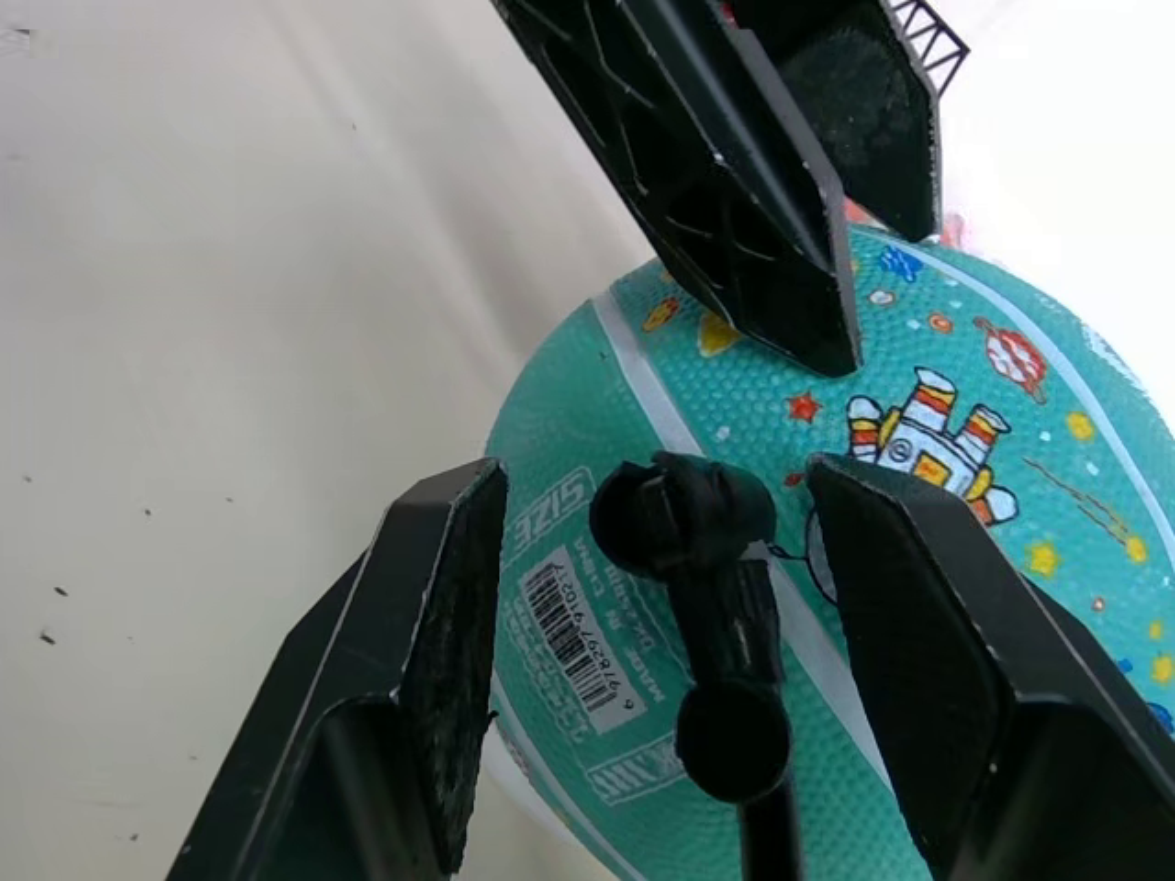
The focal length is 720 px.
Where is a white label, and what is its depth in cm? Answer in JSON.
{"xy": [553, 591], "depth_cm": 11.6}
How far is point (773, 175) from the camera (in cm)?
9.8
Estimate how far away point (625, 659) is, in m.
0.109
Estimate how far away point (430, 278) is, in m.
0.300
